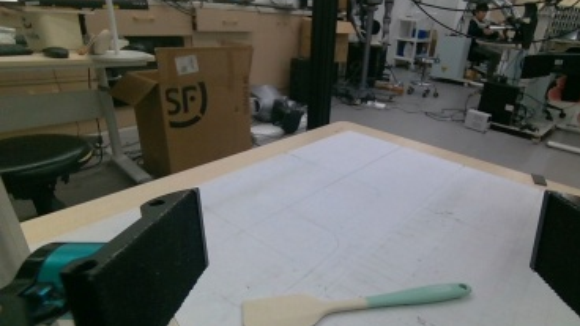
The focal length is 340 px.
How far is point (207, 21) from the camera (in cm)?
264.9
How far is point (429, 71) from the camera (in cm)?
520.1
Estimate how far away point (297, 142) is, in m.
0.675
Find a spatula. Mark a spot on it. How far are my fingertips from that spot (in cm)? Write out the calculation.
Where the fingertips would meet: pixel (363, 206), depth ≈ 11.4 cm
Spatula: pixel (347, 304), depth ≈ 30.3 cm
Forward = object depth − fingertip depth = 30.3 − 11.4 = 18.9 cm
Right of the fingertips ≈ 0.2 cm
Down from the fingertips ≈ 9.9 cm
Total distance = √(forward² + right² + down²) = √(18.9² + 0.2² + 9.9²) = 21.3 cm
